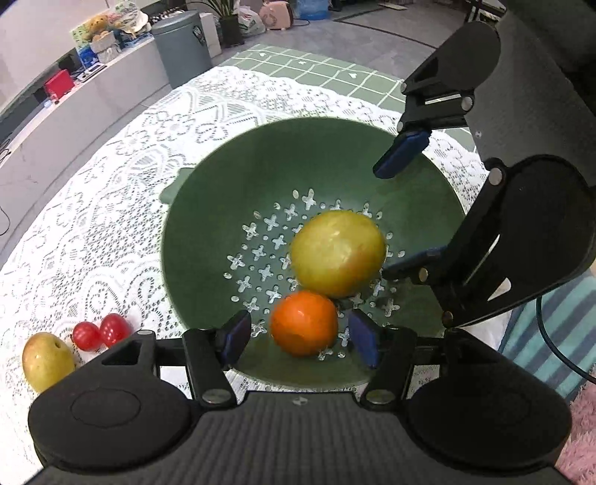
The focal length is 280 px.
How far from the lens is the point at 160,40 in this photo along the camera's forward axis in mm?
926

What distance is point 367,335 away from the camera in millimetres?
111

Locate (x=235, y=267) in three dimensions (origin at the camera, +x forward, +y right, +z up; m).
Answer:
(0.237, -0.055, -0.016)

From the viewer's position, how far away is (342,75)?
1.297ft

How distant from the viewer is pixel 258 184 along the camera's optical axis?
240mm

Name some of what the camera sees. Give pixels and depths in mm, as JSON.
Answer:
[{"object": "orange", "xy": [304, 323], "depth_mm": 156}, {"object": "green colander", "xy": [194, 239], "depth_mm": 190}]

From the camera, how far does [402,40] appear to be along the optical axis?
1426 millimetres

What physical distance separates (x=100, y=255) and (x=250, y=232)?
0.183 m

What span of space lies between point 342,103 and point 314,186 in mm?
179

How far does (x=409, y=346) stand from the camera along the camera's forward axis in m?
0.087

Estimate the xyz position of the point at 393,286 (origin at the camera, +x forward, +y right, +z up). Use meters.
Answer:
(0.220, 0.078, -0.031)

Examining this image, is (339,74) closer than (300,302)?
No

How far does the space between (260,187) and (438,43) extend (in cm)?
221.5

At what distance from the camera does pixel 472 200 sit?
0.265 metres

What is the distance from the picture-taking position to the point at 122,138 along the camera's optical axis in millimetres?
359

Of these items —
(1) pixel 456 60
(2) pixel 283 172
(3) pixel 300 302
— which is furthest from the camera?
(2) pixel 283 172

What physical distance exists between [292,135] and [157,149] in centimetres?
22.9

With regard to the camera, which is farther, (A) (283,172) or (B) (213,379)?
(A) (283,172)
